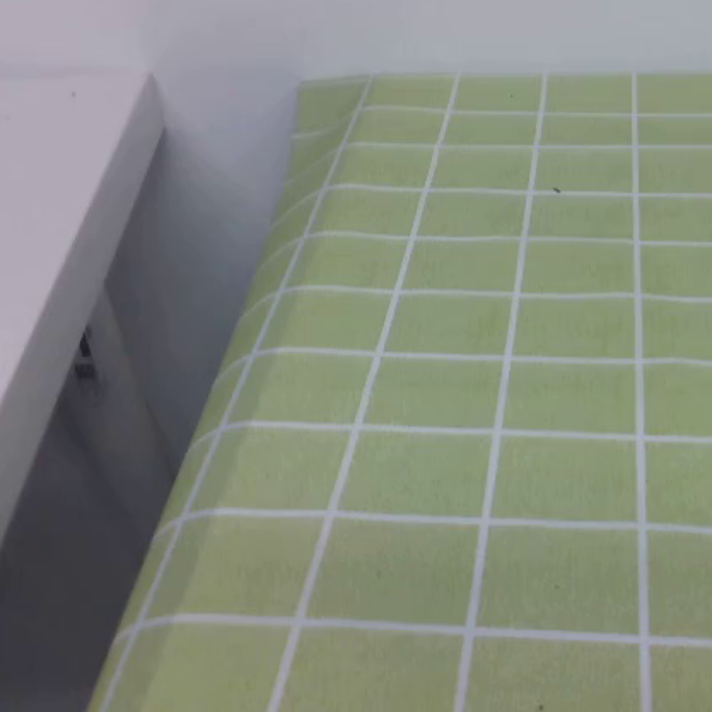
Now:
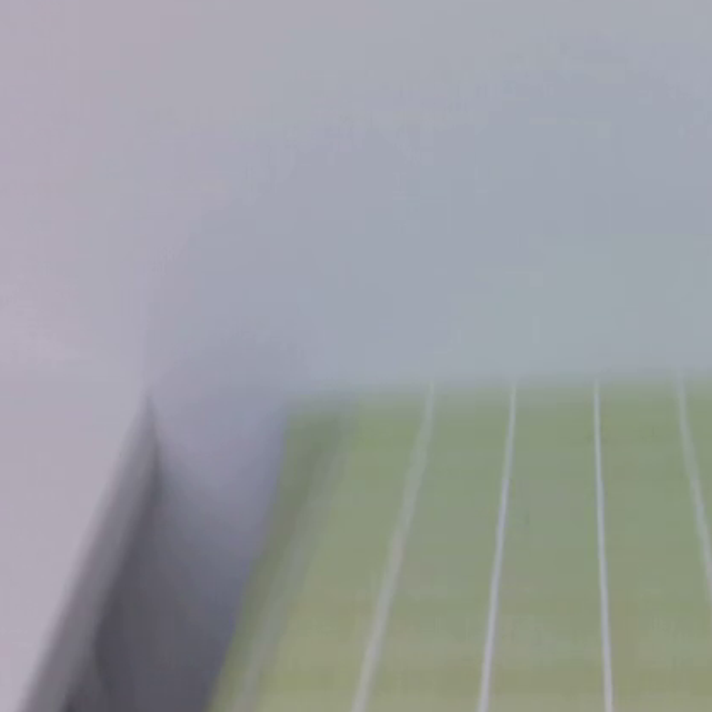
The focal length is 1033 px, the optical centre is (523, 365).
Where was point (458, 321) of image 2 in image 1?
out of view
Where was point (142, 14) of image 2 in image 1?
out of view
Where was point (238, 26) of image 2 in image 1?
out of view
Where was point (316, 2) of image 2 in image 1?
out of view
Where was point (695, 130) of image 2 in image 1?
out of view
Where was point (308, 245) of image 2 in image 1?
out of view
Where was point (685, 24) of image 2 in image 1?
out of view
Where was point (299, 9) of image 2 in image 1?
out of view
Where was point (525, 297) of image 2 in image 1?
out of view
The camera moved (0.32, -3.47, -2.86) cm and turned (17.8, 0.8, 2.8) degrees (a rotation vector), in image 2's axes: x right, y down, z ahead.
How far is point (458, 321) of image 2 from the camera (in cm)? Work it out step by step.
Same point in image 1: out of view, so can't triangulate
Estimated depth ≈ 53.6 cm
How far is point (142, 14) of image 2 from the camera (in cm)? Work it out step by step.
Same point in image 1: out of view, so can't triangulate
Estimated depth ≈ 47.0 cm
